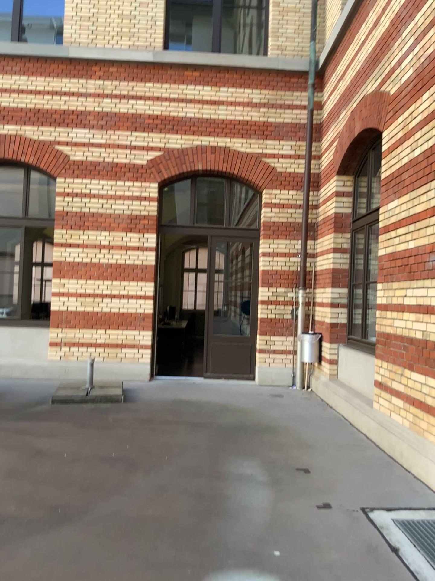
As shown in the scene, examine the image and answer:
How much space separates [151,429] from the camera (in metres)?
4.88

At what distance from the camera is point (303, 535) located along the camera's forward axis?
2799 millimetres

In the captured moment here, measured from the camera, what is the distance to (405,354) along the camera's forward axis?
4.23 meters

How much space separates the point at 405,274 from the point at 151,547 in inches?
120

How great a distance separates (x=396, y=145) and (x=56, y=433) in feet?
13.8

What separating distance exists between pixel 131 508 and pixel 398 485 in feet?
6.35

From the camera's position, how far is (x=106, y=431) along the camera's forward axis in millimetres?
4746

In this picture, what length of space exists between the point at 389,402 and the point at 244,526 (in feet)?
7.27

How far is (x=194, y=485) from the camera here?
3504 millimetres

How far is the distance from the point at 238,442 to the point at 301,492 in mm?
1196

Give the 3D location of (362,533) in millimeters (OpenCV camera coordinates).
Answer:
(847, 1436, 2828)

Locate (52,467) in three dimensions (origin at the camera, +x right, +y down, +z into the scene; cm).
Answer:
(-130, 139, 376)

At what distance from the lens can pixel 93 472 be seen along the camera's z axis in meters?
3.70

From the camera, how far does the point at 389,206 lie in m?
4.65

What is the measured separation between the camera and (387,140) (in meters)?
4.66

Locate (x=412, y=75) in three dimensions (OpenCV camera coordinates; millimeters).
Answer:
(1728, -1903, 4285)

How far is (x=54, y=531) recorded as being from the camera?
2.79m
